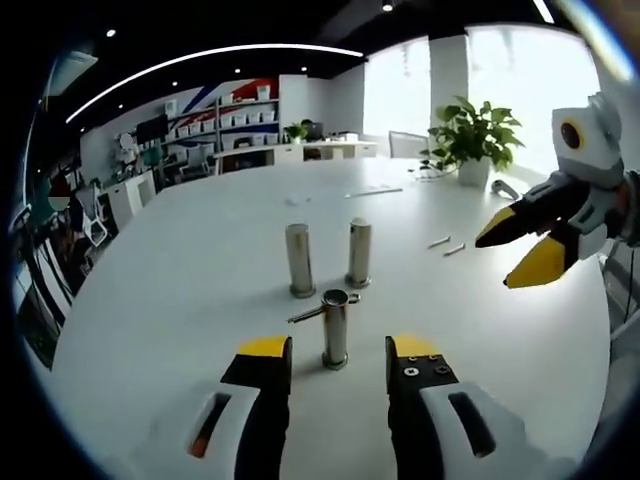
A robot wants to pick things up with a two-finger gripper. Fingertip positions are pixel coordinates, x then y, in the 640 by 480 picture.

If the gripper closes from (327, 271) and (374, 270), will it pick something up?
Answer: No

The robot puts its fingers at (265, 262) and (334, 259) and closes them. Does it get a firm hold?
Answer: Yes

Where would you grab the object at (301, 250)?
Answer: [[278, 260], [321, 260]]

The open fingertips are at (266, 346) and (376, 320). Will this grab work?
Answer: Yes

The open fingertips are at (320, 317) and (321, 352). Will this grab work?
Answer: Yes

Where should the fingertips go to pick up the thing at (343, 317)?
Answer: [[285, 366], [358, 309]]

